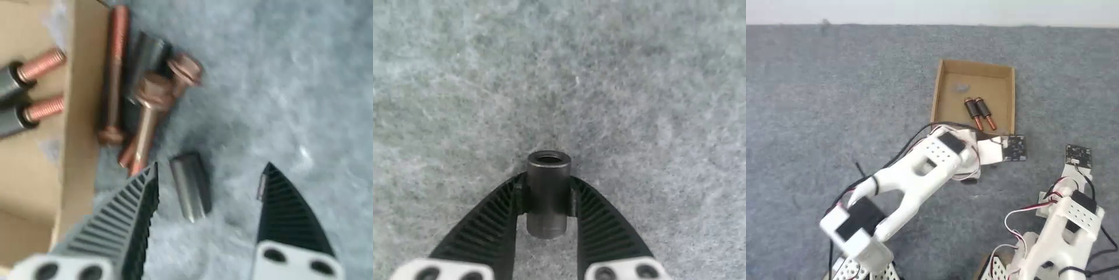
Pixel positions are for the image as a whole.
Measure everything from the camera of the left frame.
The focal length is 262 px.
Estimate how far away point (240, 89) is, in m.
0.141
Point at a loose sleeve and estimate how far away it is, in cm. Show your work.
Pixel: (191, 186)
Opposite edges: (184, 152), (201, 217)
Apparent size = √((201 - 184)² + (217 - 152)²) = 67 px
Real size ≈ 3.9 cm
Distance = focal length × real size / apparent size = 262 × 3.9 / 67 = 15.3 cm
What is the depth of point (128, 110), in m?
0.159
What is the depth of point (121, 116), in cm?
15.7
